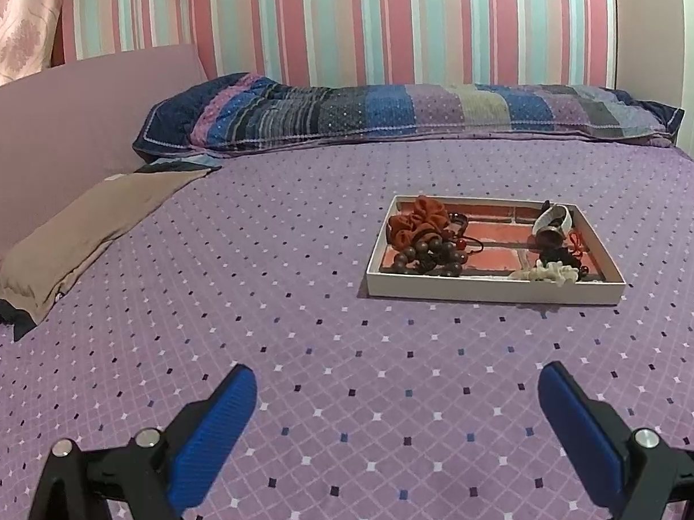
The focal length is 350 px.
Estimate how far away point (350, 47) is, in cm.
149.7
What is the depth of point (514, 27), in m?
1.392
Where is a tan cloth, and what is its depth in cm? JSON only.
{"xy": [114, 206], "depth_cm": 72.3}
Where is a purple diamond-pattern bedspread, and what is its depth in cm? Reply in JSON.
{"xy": [399, 478], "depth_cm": 23.7}
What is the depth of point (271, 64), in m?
1.538
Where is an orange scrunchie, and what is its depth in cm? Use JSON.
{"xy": [430, 216], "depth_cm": 53.3}
